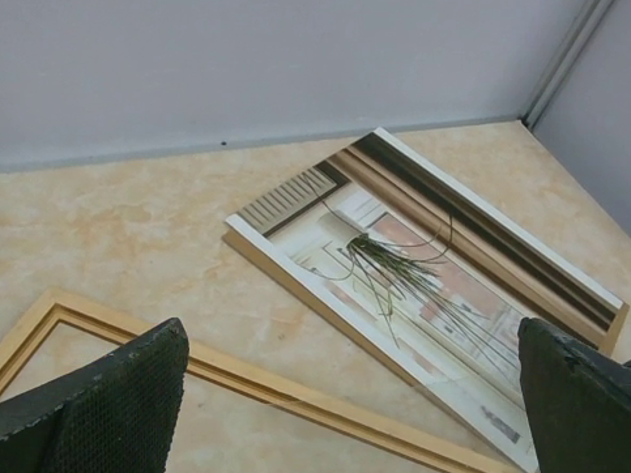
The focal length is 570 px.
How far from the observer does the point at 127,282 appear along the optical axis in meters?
0.53

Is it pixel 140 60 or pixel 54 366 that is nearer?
pixel 54 366

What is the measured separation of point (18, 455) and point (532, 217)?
761 millimetres

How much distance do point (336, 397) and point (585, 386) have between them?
41.9 centimetres

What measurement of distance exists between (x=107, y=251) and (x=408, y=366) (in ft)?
1.01

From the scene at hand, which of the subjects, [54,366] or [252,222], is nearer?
[54,366]

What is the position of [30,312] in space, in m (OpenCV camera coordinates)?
(-0.230, 0.062, 0.469)

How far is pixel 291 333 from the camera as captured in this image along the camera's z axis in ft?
1.76

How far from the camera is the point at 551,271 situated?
68.5 cm

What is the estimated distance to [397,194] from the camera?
2.337 feet

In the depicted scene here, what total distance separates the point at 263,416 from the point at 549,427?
384 millimetres

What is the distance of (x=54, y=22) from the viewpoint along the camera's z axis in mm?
535

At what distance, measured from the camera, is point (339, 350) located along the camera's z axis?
53.7 cm

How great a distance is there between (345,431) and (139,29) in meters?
0.43

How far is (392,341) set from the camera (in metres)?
0.55

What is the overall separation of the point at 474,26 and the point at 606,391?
2.491 ft

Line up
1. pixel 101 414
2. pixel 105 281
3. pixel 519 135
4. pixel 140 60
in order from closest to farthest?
pixel 101 414
pixel 105 281
pixel 140 60
pixel 519 135

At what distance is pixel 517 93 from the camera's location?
0.92 metres

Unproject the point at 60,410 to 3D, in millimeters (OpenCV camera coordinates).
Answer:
(-39, 27, 87)

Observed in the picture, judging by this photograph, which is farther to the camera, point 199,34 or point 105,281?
point 199,34

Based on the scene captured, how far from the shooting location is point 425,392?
1.718ft

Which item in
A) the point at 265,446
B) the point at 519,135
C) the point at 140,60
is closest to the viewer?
the point at 265,446

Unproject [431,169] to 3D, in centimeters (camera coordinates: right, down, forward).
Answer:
(15.9, -9.1, 76.2)
